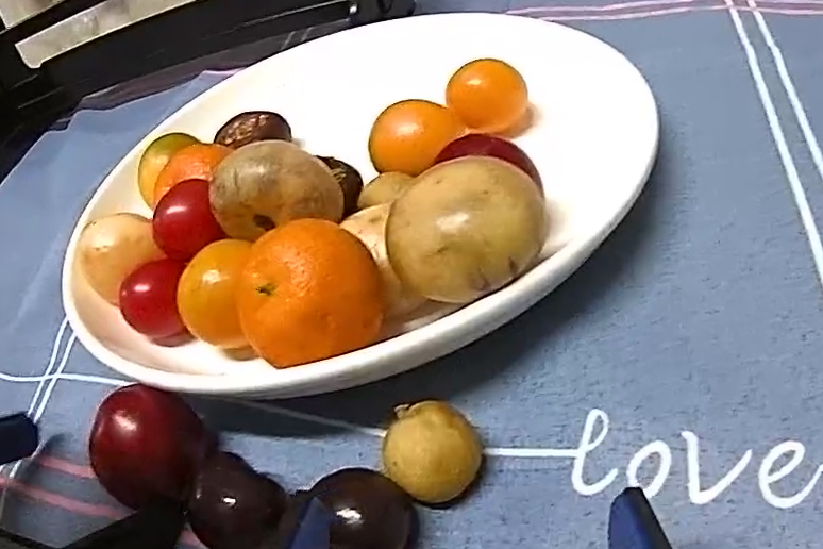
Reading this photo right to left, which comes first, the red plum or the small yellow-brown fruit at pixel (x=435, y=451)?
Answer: The small yellow-brown fruit.
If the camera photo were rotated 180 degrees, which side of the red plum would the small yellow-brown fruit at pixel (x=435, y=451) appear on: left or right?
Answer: Left.
